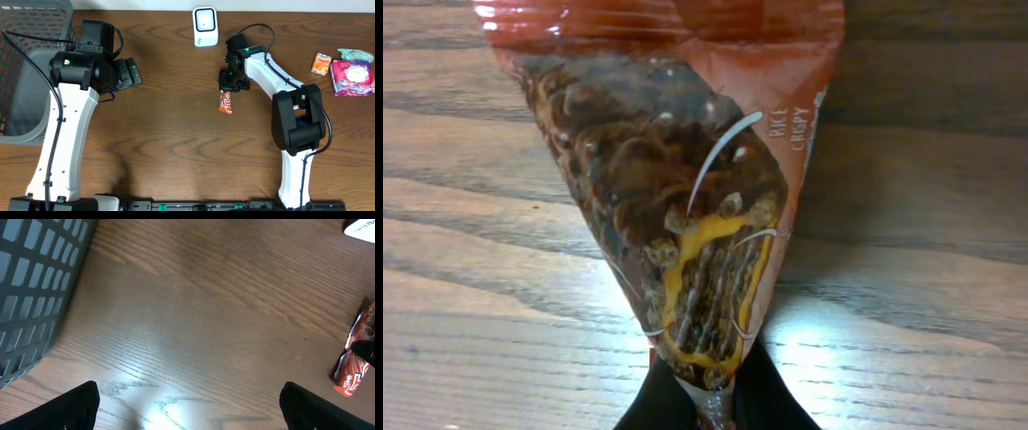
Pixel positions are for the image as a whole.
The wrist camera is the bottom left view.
To be level with the wrapper at x=356, y=362, the gripper must still advance 21.0 centimetres.
To be in line with the wrapper at x=356, y=362, the fingertips should slide 30.8 centimetres to the right.
